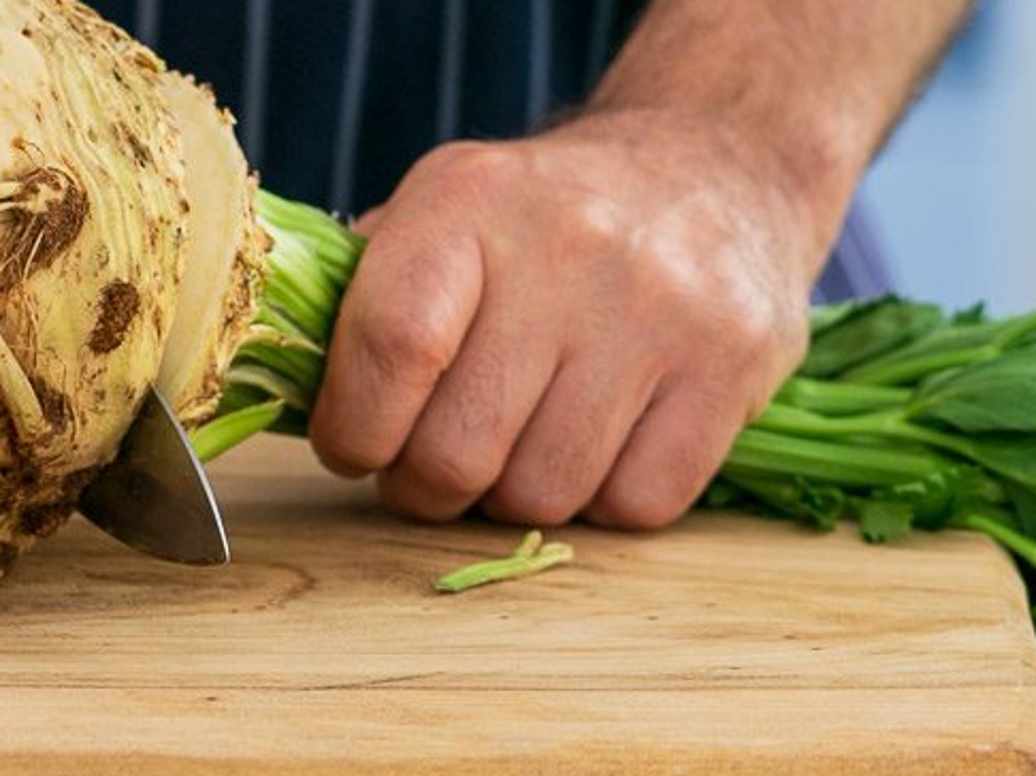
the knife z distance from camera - 82 centimetres.
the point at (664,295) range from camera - 85 centimetres.
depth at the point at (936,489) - 87 centimetres.
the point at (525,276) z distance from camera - 84 centimetres.
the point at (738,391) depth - 86 centimetres.
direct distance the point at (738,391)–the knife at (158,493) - 12 centimetres.
